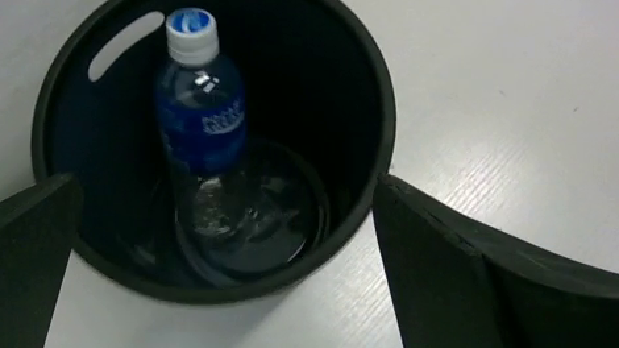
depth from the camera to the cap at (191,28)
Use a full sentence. In this image, the depth of the cap at (191,28) is roughly 308 millimeters.
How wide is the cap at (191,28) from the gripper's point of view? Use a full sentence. The width across the cap at (191,28) works out to 30 millimeters.
